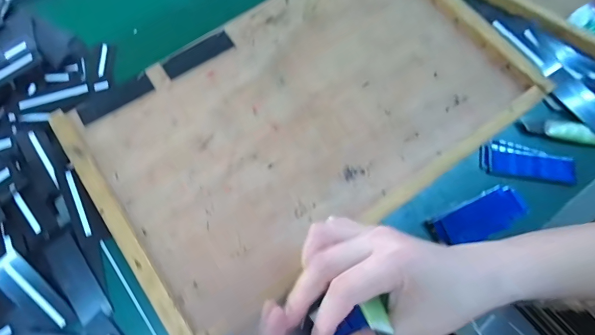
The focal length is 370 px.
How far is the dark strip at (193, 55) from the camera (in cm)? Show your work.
Edge pixels: (164, 72), (229, 37)
True size ≈ 9.1 cm
Apparent size = √((229 − 164)² + (72 − 37)²) = 74 px
Distance = focal length × true size / apparent size = 370 × 9.1 / 74 = 45.5 cm
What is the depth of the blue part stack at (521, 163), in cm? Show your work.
Edge pixels: (479, 155), (575, 169)
True size ≈ 10.8 cm
Apparent size = √((575 − 479)² + (169 − 155)²) = 97 px
Distance = focal length × true size / apparent size = 370 × 10.8 / 97 = 41.2 cm
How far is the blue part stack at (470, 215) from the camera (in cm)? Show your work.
Edge pixels: (436, 241), (522, 197)
True size ≈ 10.2 cm
Apparent size = √((522 − 436)² + (241 − 197)²) = 97 px
Distance = focal length × true size / apparent size = 370 × 10.2 / 97 = 38.9 cm
